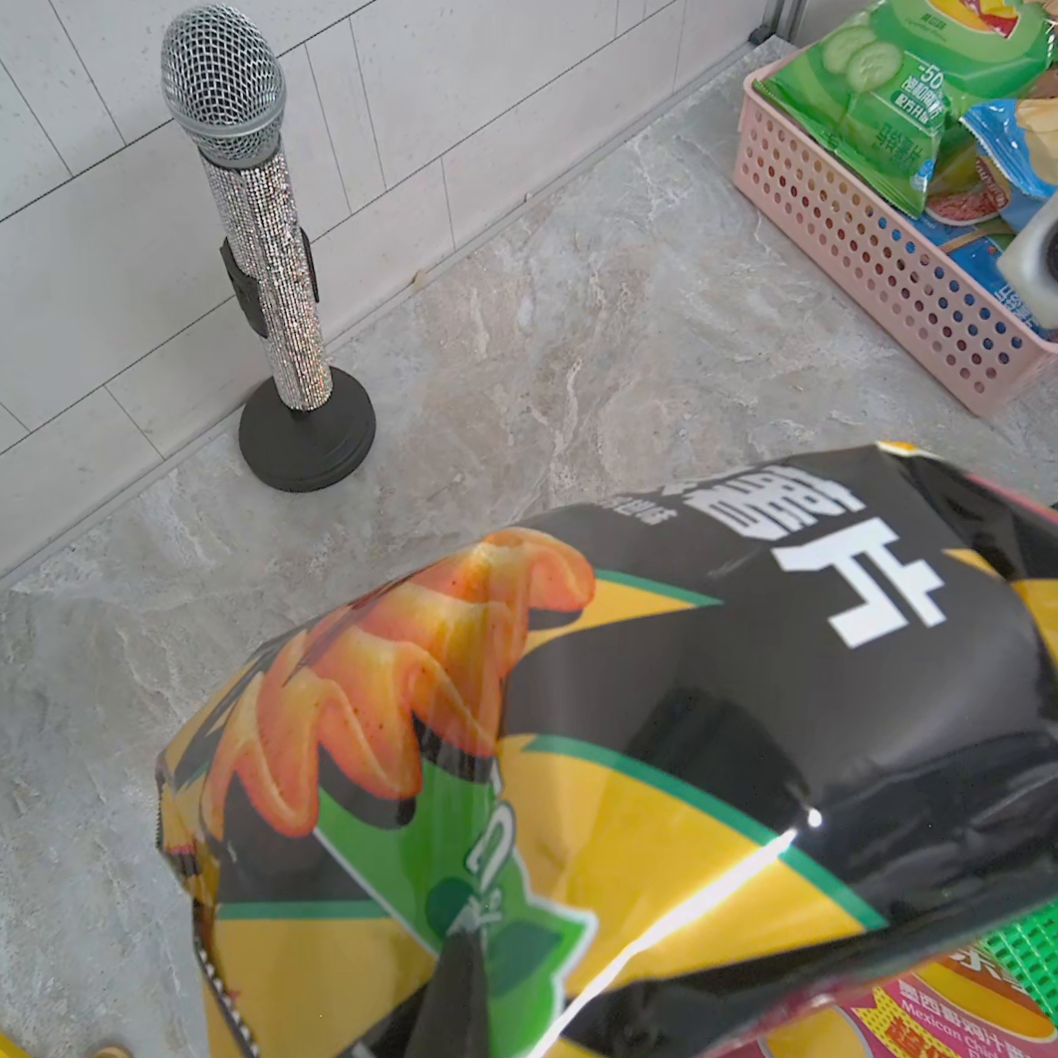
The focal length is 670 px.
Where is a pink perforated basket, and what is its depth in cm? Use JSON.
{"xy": [973, 343], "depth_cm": 49.6}
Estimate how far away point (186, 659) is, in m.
0.478
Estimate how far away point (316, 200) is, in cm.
52.3
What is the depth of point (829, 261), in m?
0.576
